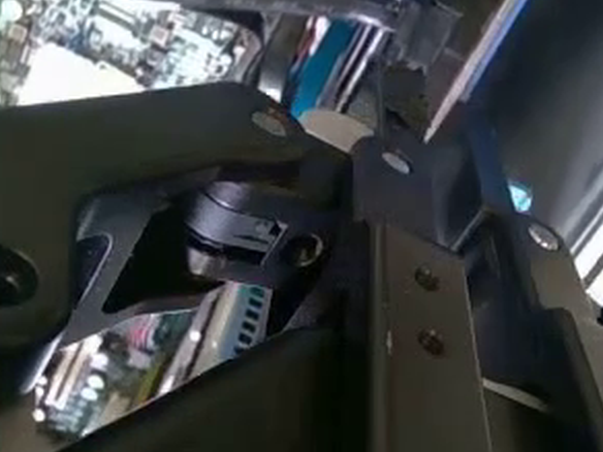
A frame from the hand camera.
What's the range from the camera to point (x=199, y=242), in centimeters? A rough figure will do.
About 11 centimeters.
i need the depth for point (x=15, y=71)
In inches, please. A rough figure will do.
About 14 inches from the camera.
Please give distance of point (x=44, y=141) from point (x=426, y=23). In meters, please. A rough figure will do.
Straight line: 0.11 meters.
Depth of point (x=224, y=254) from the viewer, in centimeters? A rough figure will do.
11 centimeters from the camera.
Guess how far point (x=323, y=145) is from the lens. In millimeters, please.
Estimated at 115 millimeters.
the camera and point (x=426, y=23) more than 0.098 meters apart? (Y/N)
Y
